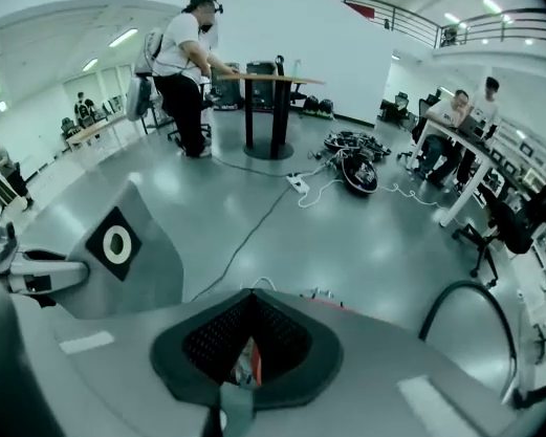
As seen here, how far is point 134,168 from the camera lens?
131.0cm

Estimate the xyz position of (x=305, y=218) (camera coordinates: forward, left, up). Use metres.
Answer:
(1.001, -0.206, 0.000)

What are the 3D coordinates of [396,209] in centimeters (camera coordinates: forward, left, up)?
(116.0, -102.6, 7.0)

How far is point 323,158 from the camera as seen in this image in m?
1.596

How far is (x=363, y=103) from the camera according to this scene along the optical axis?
9.017 ft

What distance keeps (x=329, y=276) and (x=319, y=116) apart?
3.373 m

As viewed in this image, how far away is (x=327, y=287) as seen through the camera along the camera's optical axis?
0.714 m

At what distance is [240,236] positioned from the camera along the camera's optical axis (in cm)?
86.7

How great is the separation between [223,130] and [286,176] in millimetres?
1493

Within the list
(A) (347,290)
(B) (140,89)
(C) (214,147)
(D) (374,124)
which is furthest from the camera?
(D) (374,124)

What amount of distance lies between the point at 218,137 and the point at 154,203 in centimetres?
131.6

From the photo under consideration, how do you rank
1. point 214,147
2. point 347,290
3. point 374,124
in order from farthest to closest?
1. point 374,124
2. point 214,147
3. point 347,290

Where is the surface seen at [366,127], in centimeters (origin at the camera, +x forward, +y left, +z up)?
(297.3, -208.8, 195.9)

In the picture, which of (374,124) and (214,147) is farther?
(374,124)

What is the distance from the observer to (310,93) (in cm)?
288.0

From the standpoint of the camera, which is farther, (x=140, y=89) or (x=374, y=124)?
(x=374, y=124)

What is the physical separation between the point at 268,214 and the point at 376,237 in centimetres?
71.5

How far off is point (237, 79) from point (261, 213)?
3.147 ft

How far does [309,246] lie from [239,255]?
1.247 feet

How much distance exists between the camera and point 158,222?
87.2cm

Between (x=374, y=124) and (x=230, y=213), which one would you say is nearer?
(x=230, y=213)

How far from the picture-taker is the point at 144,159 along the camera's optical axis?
1433 mm

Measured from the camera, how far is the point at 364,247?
2.901 ft
